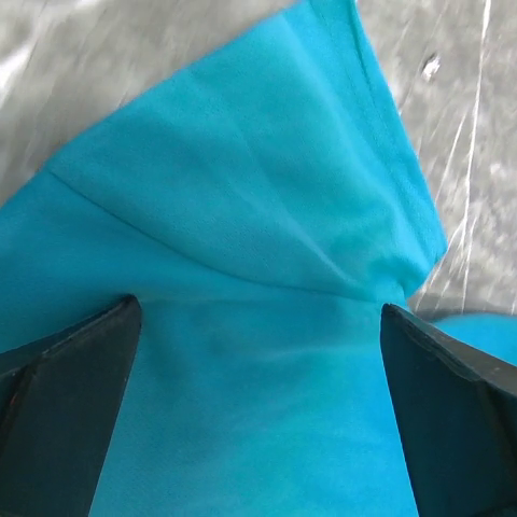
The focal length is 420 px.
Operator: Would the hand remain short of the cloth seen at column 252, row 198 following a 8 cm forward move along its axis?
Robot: Nope.
